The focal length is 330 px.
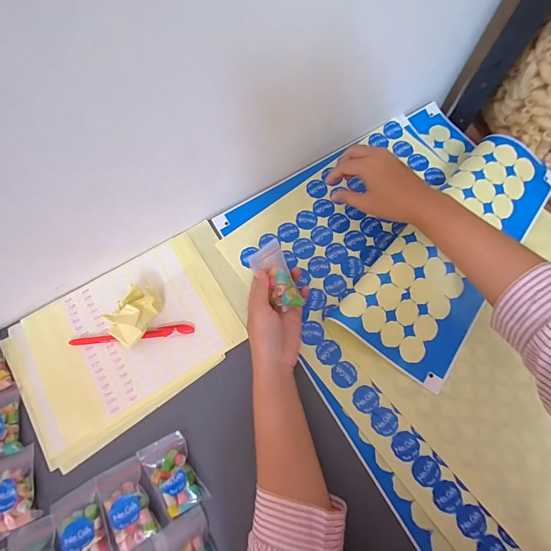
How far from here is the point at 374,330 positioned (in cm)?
36.1

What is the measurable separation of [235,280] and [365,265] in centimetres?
16.6

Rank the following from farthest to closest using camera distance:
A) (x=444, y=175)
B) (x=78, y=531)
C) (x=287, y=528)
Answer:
(x=444, y=175) > (x=78, y=531) > (x=287, y=528)

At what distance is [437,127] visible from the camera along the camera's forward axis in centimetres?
48.7

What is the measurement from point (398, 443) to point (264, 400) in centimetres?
15.7

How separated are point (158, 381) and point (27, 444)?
0.494ft

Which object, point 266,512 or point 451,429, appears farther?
point 451,429

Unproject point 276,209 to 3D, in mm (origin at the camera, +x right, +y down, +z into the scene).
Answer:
(2, -89, 445)

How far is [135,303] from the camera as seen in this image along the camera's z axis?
0.38 meters

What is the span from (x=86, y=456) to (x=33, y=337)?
0.516 feet

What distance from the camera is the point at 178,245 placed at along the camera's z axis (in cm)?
43.6

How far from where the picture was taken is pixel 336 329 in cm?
38.7

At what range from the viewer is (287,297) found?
34.8cm

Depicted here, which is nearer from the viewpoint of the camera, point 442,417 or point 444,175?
point 442,417

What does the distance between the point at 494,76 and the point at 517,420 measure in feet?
1.38

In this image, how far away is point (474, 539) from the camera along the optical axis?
0.32 metres

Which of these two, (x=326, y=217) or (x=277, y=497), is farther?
(x=326, y=217)

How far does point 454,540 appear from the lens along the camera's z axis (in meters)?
0.32

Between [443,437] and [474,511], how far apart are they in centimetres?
7.1

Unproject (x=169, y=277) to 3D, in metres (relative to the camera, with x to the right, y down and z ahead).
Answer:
(-0.137, 0.003, 0.423)

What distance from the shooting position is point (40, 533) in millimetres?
333

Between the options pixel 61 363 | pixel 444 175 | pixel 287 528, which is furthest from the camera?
pixel 444 175

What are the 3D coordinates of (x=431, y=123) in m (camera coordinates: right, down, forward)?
(0.234, -0.227, 0.490)
